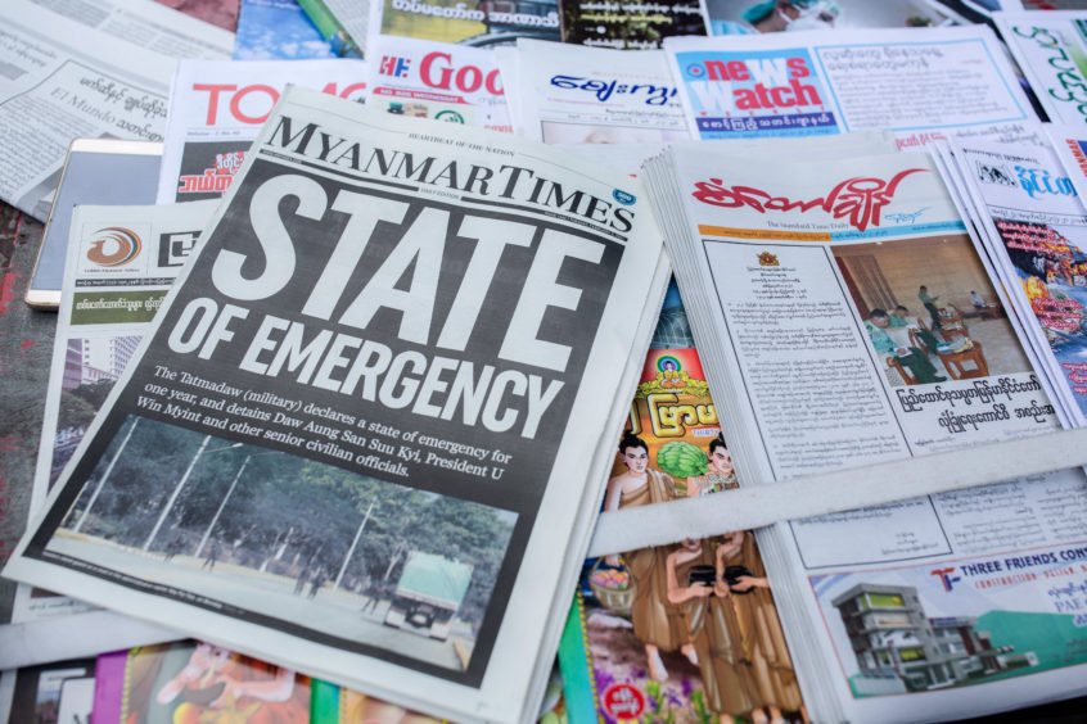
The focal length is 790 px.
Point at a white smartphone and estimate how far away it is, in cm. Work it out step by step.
Location: (90, 188)
Opposite edges: (25, 298), (132, 141)
Size in pixels = √((132 − 25)² + (298 − 141)²) = 190 px
Real size ≈ 13.5 cm
Distance from the camera = focal length × real size / size in pixels = 790 × 13.5 / 190 = 56.1 cm
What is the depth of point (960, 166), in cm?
55.5
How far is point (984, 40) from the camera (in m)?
0.682
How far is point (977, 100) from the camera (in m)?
0.645
